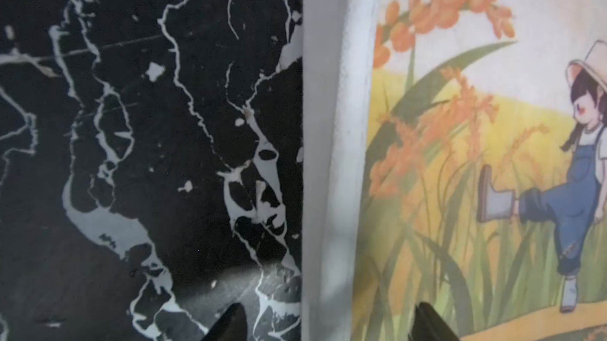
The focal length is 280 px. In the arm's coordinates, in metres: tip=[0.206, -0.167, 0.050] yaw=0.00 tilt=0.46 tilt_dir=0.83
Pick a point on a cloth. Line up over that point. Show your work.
Cloth: at (565, 205)
Going straight down, the gripper lands at: (324, 303)
Gap right in the image ≈ 0.132 m
Gap up in the image ≈ 0.020 m
Image right, in the arm's axes = (cos(yaw), sin(yaw)) = (cos(0.00), sin(0.00)) = (1.000, 0.000)
Image up, in the arm's axes = (-sin(yaw), cos(yaw)) = (0.000, 1.000)
Move = gap right × image right + gap up × image up = 0.132 × (1.000, 0.000) + 0.020 × (0.000, 1.000) = (0.132, 0.020) m
New position = tip + move = (0.206, -0.167) + (0.132, 0.020) = (0.338, -0.147) m
Distance to move = √(0.132² + 0.020²) = 0.134 m
Lined up before moving (within 0.02 m)? 0.134 ≥ 0.02, so no
